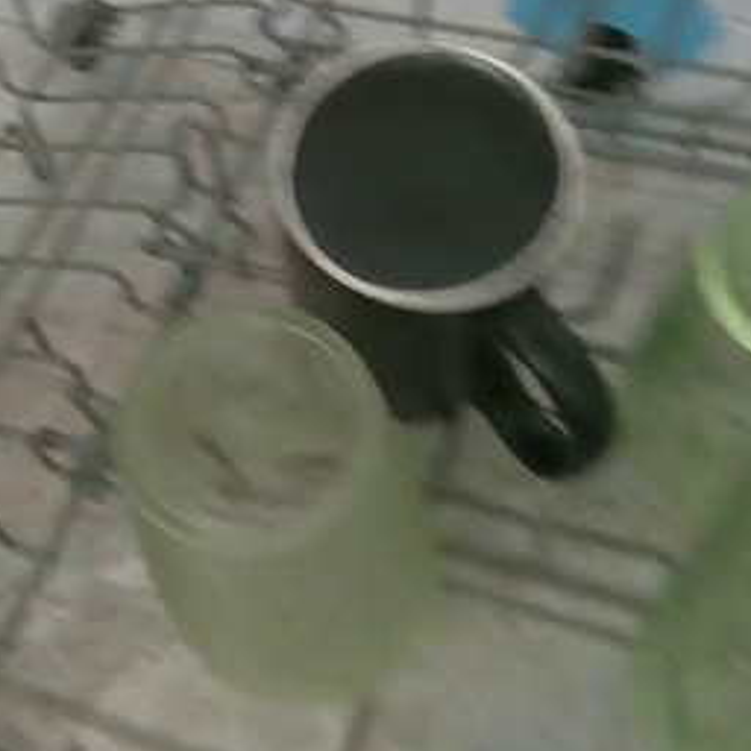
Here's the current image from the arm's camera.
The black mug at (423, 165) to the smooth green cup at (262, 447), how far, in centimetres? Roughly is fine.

The distance is about 10 centimetres.

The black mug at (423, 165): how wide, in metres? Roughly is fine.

Something like 0.07 metres.

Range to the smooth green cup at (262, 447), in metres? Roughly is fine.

I'd estimate 0.24 metres.

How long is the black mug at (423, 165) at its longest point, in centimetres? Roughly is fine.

Roughly 11 centimetres at its longest.

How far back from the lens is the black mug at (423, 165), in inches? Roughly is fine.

12 inches from the camera.

